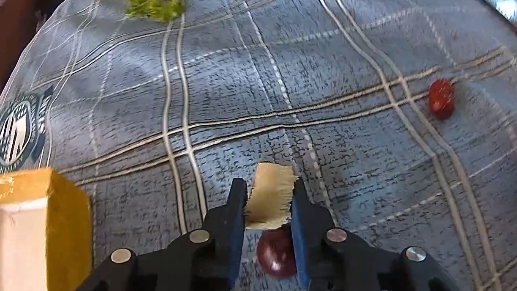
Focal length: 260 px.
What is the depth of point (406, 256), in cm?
6.5
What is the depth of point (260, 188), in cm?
11.1
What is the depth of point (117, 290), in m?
0.051
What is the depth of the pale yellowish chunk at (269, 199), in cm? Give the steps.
Actual size: about 3.1 cm
Opposite edges: (264, 229), (276, 163)
Apparent size = sqrt((276 - 264)^2 + (229 - 163)^2) = 67 px
Depth = focal length * actual size / apparent size = 260 * 3.1 / 67 = 12.0 cm
